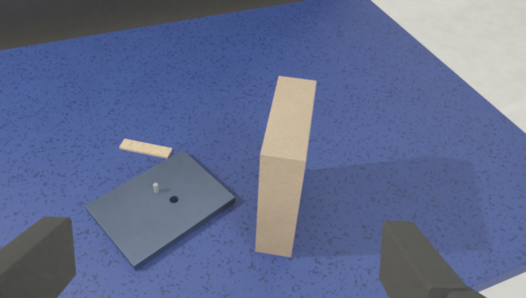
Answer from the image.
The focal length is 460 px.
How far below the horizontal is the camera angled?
45°
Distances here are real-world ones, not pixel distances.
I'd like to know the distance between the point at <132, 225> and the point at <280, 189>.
7.5 in
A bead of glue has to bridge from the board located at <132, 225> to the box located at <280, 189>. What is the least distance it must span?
1.4 in
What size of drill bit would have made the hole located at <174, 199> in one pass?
0.4 in
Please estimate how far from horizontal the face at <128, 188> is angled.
0°
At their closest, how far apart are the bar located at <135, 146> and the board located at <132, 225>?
0.4 in
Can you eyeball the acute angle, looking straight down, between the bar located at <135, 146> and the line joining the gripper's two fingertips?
13°
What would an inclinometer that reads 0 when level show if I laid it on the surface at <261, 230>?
90°
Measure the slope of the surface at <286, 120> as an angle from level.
0°
